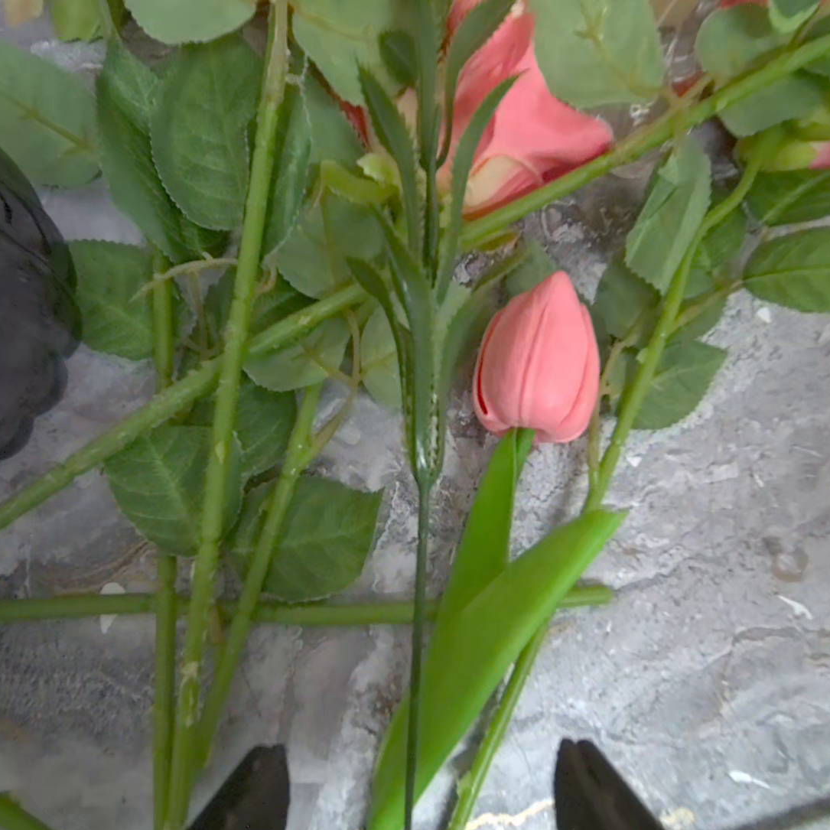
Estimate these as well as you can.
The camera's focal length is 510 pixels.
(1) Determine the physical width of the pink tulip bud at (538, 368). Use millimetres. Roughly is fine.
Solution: 33
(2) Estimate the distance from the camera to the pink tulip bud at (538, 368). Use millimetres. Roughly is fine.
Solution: 136
